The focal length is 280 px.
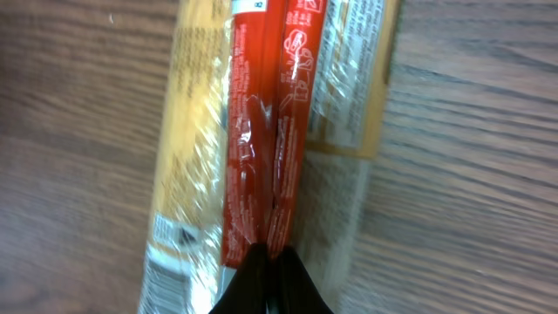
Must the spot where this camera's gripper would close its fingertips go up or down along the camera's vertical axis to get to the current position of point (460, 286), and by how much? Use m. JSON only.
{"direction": "down", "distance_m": 0.018}

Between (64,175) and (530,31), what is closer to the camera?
(530,31)

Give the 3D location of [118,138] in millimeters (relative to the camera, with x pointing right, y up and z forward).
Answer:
(-80, 9, 142)

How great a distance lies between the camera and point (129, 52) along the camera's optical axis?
138 millimetres

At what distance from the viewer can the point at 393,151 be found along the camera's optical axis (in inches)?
4.57

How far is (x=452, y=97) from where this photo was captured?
111 mm

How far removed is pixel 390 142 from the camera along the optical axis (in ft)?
0.38

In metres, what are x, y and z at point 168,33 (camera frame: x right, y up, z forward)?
(-0.051, 0.058, 0.134)

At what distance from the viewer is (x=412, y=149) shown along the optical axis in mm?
115

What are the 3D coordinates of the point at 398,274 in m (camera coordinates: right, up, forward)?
(0.051, -0.050, 0.118)

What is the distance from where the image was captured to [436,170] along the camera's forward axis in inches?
4.46

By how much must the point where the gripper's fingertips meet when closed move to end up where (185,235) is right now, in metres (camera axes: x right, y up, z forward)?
(-0.034, 0.005, 0.012)

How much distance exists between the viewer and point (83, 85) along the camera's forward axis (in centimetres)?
14.4

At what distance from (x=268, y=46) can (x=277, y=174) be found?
1.64 inches

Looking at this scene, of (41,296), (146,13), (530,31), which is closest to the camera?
(530,31)

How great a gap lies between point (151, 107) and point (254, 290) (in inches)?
4.22

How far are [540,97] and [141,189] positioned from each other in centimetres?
17.4

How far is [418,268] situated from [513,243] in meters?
0.04

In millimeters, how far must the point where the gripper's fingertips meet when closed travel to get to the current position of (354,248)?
43

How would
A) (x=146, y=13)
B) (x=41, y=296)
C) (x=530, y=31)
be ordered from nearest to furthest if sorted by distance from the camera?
1. (x=530, y=31)
2. (x=146, y=13)
3. (x=41, y=296)

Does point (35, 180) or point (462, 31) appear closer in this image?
point (462, 31)

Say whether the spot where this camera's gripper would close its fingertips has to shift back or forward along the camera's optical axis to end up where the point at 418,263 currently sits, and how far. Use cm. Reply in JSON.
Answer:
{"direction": "forward", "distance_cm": 2.2}

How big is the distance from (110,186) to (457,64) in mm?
168

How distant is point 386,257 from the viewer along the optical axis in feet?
0.39

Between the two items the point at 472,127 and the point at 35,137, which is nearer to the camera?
the point at 472,127

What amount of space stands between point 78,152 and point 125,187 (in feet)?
0.11

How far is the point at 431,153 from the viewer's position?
0.372ft
